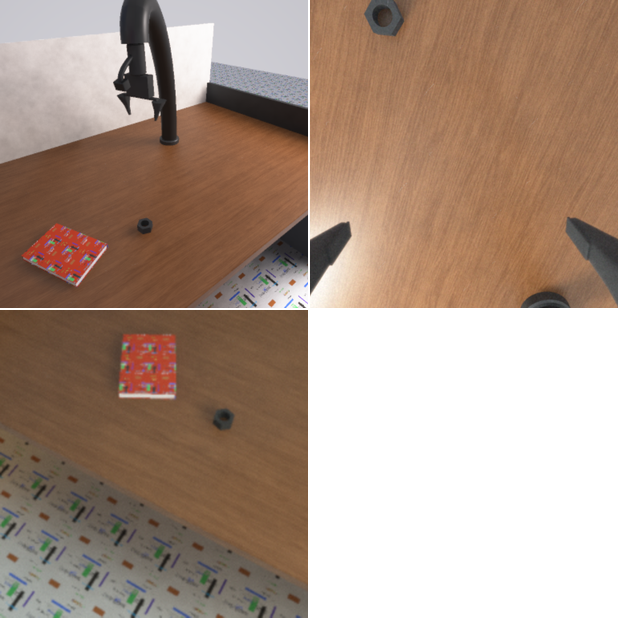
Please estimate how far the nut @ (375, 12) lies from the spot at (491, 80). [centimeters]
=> 16.8 centimeters
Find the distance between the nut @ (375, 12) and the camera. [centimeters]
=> 31.6 centimeters
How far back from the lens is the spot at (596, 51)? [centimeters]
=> 34.4 centimeters
